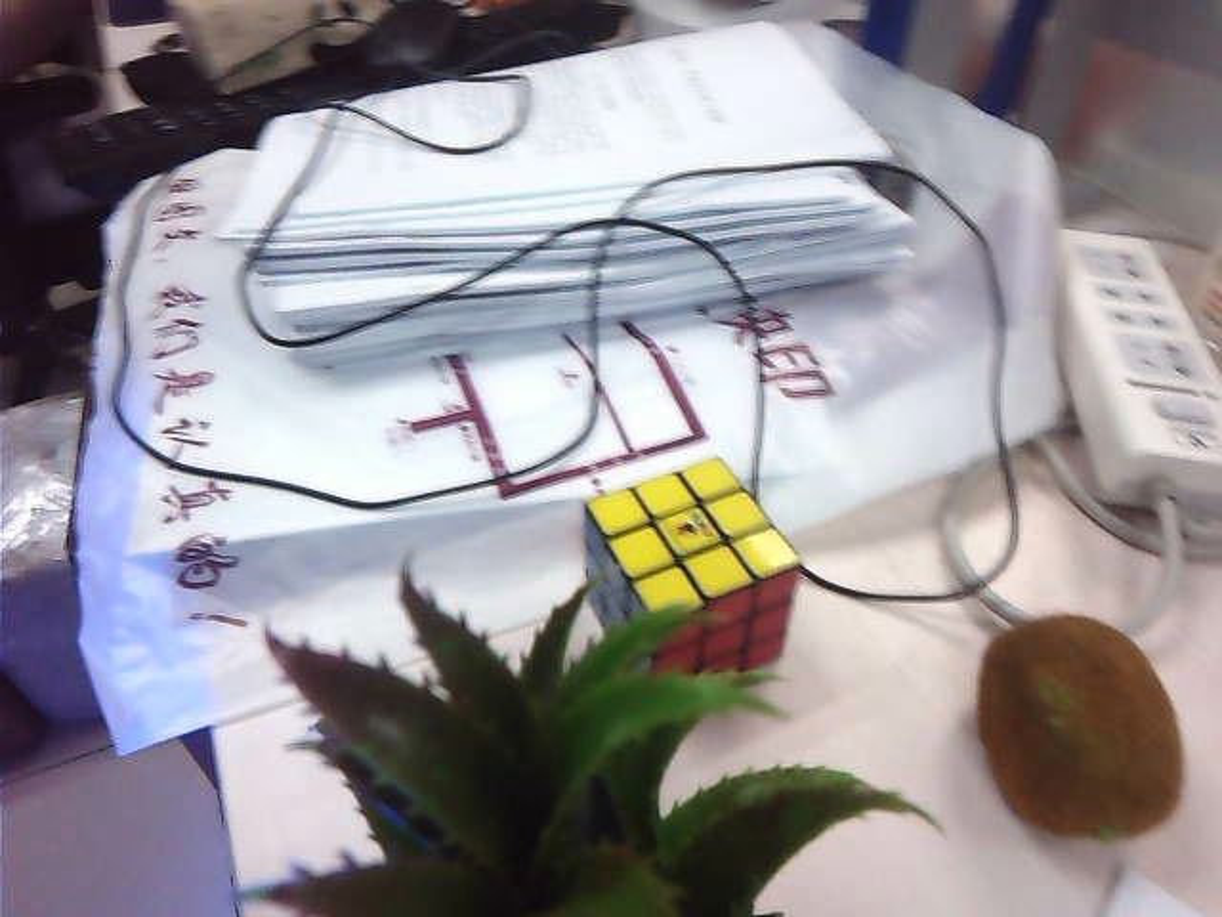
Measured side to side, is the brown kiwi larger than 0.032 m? yes
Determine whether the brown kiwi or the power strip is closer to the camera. brown kiwi
